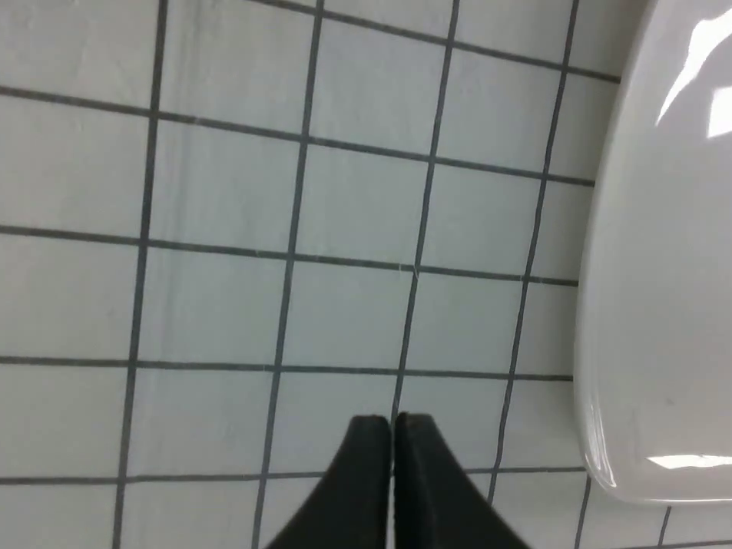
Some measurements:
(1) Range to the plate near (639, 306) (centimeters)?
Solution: around 28.3 cm
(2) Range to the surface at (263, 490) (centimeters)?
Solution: around 24.8 cm
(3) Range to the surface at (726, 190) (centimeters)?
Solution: around 28.9 cm
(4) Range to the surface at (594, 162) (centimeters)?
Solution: around 27.3 cm
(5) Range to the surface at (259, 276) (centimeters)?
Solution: around 23.6 cm
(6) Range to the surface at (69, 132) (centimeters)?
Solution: around 21.0 cm
